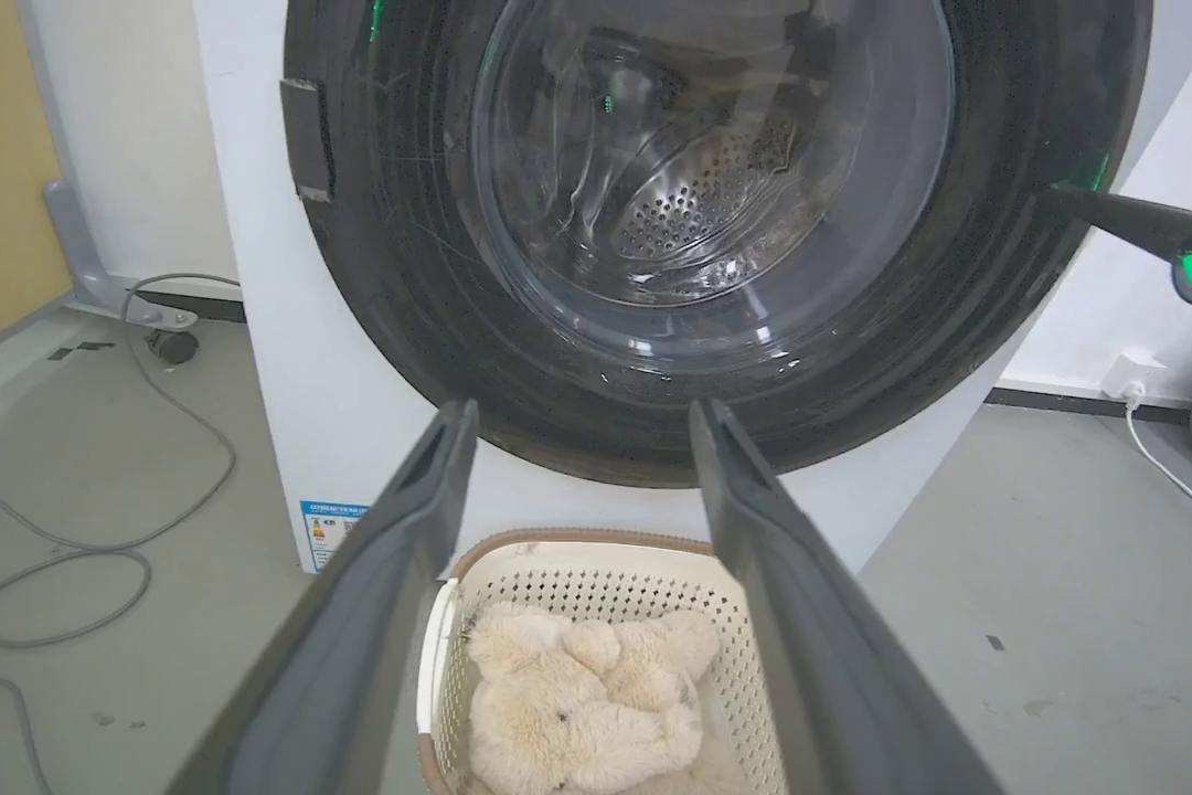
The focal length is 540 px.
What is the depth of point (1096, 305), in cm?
104.0
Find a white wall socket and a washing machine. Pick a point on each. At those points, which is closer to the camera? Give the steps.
White wall socket: at (1136, 366), depth: about 110.8 cm
Washing machine: at (602, 211), depth: about 41.1 cm
Comparison: 41.1 < 110.8
Closer to the camera: washing machine
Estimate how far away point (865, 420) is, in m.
0.423
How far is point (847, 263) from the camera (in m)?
0.410
